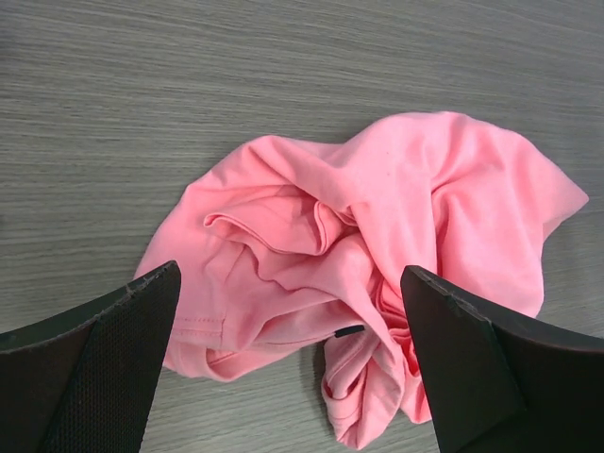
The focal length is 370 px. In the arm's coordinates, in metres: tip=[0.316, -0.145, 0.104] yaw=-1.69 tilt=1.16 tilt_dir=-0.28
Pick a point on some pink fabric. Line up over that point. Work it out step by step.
Pink fabric: at (294, 240)
Spot straight below the gripper: (250, 290)
Gap right in the picture: about 0.026 m
Gap up in the picture: about 0.030 m
Picture right, in the arm's axes = (cos(yaw), sin(yaw)) = (cos(-1.69), sin(-1.69)) = (-0.119, -0.993)
Picture up, in the arm's axes = (-sin(yaw), cos(yaw)) = (0.993, -0.119)
Move = gap right * picture right + gap up * picture up = 0.026 * (-0.119, -0.993) + 0.030 * (0.993, -0.119) = (0.027, -0.029) m
Target = tip + move = (0.316, -0.145) + (0.027, -0.029) = (0.343, -0.174) m
Length of the move = sqrt(0.027^2 + (-0.029)^2) = 0.040 m
Lined up to begin with (within 0.02 m)? 0.040 >= 0.02, so no
